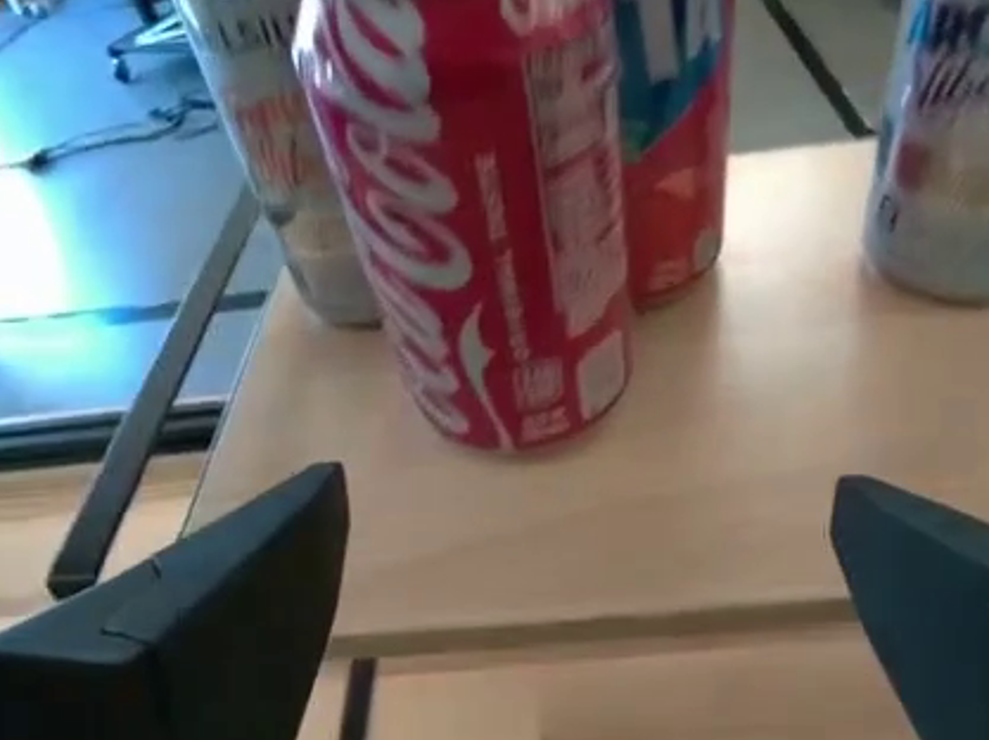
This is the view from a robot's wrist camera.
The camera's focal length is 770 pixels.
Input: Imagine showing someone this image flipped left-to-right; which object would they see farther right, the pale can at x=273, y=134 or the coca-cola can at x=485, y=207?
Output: the pale can
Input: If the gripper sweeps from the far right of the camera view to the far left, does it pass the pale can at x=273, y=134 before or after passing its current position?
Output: after
